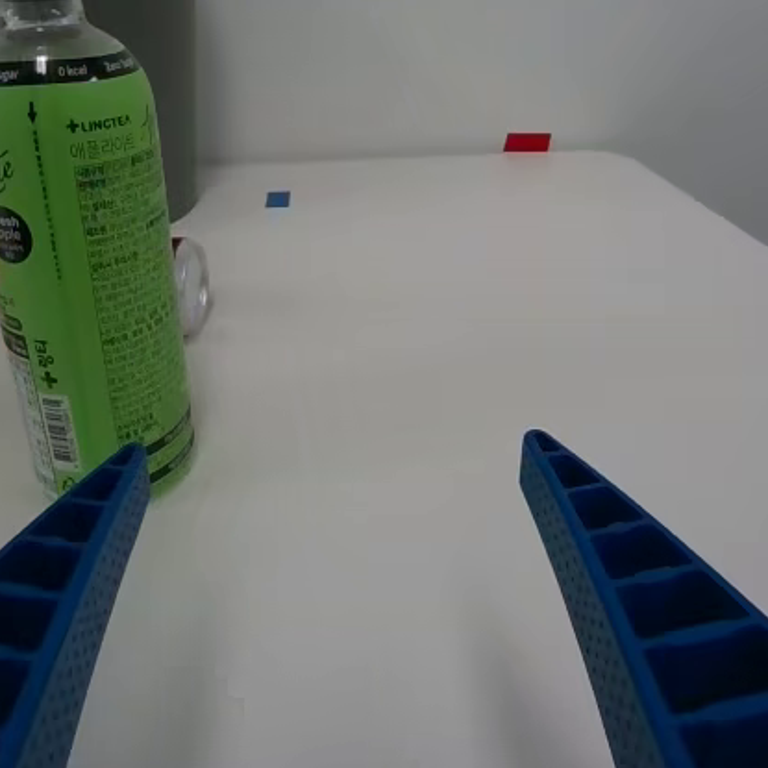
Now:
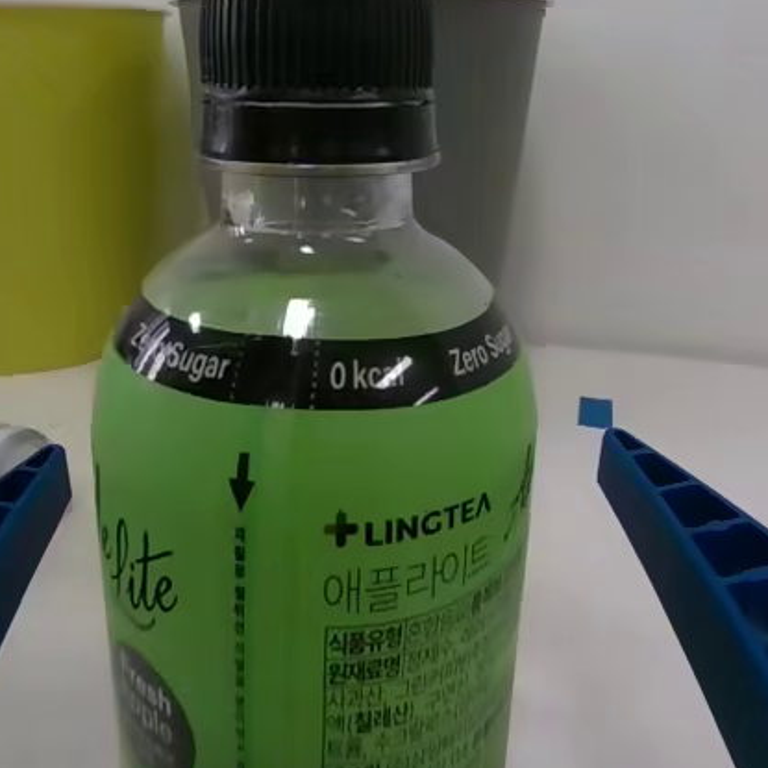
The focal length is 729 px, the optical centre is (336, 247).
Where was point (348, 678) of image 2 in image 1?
[86, 187]
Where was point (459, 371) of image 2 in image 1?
[109, 69]
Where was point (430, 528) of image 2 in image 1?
[106, 125]
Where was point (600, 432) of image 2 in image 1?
[280, 208]
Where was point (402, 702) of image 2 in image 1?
[109, 198]
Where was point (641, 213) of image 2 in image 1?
[297, 53]
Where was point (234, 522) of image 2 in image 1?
[31, 129]
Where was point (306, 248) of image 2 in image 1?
[39, 29]
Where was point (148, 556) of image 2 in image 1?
out of view
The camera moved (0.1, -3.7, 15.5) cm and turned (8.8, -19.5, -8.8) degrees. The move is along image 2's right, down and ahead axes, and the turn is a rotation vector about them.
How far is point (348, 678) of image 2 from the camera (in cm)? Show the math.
In image 1: (86, 187)
Lens distortion: small
Without the rotation = (86, 187) rotated by (-8.8, 19.5, 8.8) degrees = (346, 283)
Disparity in y = 283 - 678 = -395 px
Pixels from centre = 283 - 247 = 36 px
Depth = (focal length · move down - pixels from centre · move ahead) / disparity = (729 · (-3.7) - 36 · 15.5) / (-395) = (-2697.3 - 558) / (-395) = -3255.3 / (-395) = 8.2 cm
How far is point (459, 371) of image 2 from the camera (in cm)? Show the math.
In image 1: (109, 69)
Lens distortion: small
Without the rotation = (109, 69) rotated by (-8.8, 19.5, 8.8) degrees = (385, 178)
Disparity in y = 178 - 371 = -193 px
Pixels from centre = 178 - 247 = -69 px
Depth = (focal length · move down - pixels from centre · move ahead) / disparity = (729 · (-3.7) - (-69) · 15.5) / (-193) = (-2697.3 - (-1069.5)) / (-193) = -1627.8 / (-193) = 8.4 cm
